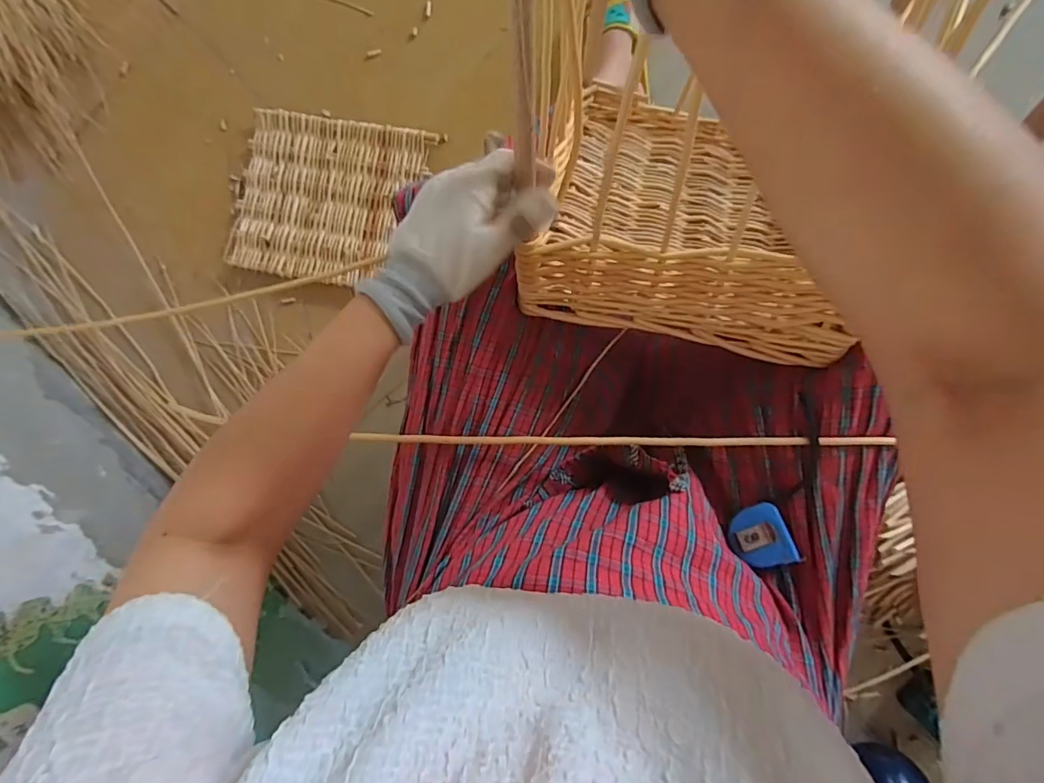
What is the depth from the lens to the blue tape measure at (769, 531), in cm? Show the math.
Edges: (745, 508), (774, 568)
Physical size across the line of sight ~ 6.0 cm
Apparent size = sqrt((774 - 745)**2 + (568 - 508)**2) = 67 px
Focal length ~ 510 px
Distance = focal length * physical size / apparent size = 510 * 6.0 / 67 = 45.7 cm
